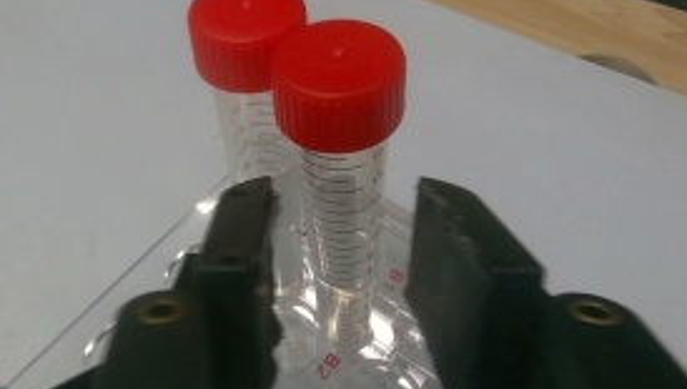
Question: Camera distance of point 643,58? (in mm)
Answer: It's about 304 mm away.

Question: closer to camera: point 194,186 or point 442,81?
Answer: That would be point 194,186.

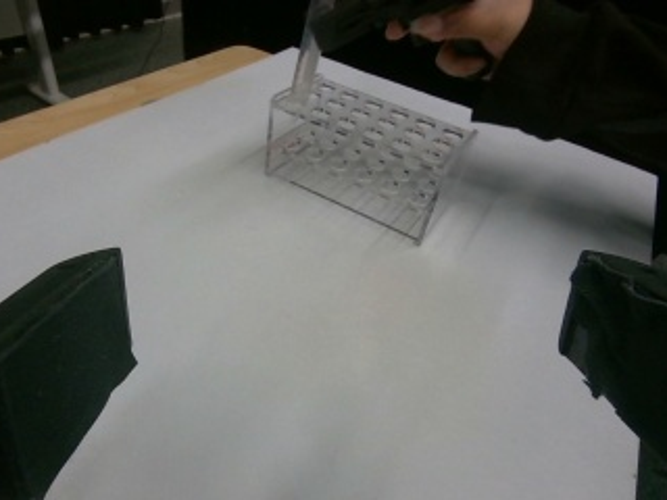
Question: Camera distance of point 311,398? (in mm)
Answer: It's about 253 mm away.

Question: closer to camera: point 101,38 or point 13,86?
Answer: That would be point 13,86.

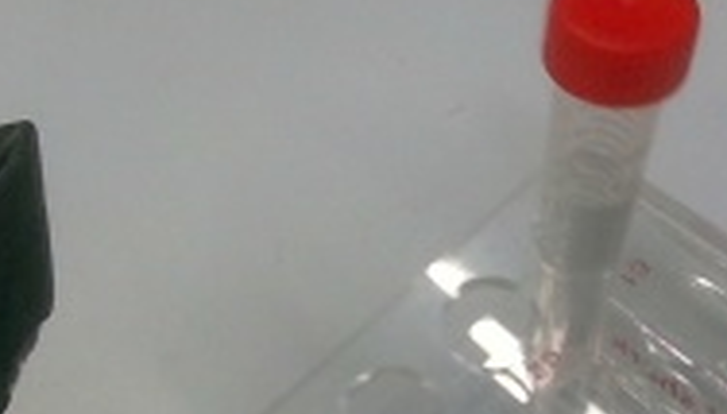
Question: Camera distance of point 175,106? (in mm)
Answer: It's about 287 mm away.

Question: closer to camera: point 636,87 or point 272,268?
Answer: That would be point 636,87.

